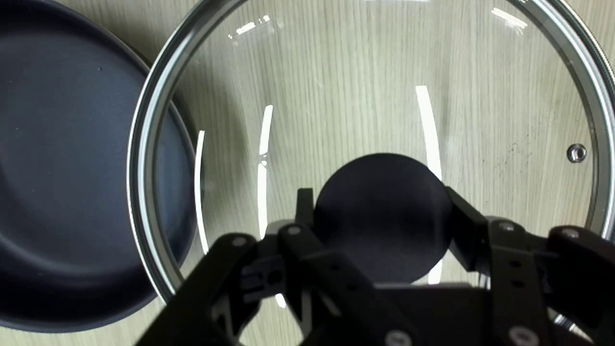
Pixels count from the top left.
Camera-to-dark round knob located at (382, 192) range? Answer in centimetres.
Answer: 14.5cm
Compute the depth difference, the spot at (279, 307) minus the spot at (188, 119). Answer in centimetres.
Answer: 5.4cm
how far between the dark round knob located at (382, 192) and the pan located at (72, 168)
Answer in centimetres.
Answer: 31.2cm
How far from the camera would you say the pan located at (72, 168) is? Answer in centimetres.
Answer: 33.0cm
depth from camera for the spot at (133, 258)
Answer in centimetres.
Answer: 35.1cm
